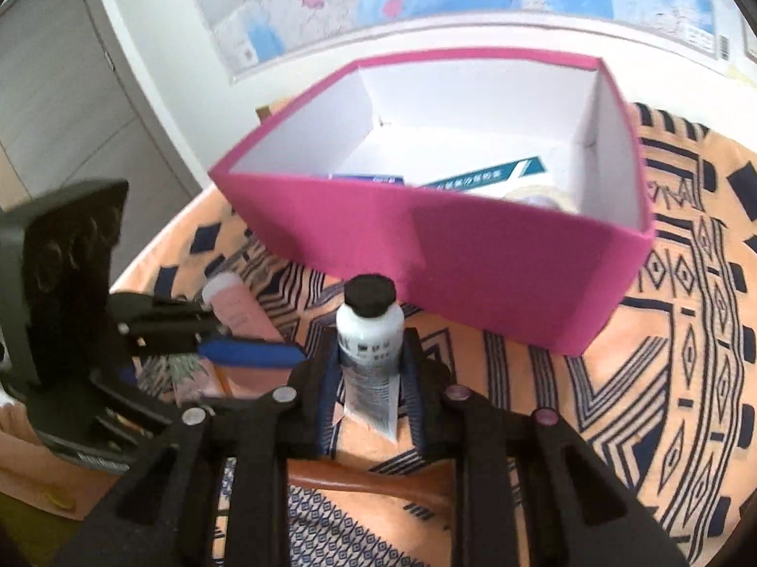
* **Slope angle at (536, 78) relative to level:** 88°
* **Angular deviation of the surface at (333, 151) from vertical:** 0°
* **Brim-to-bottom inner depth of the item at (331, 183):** 9.9 cm
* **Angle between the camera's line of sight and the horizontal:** 50°
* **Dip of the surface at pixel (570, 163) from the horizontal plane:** 3°
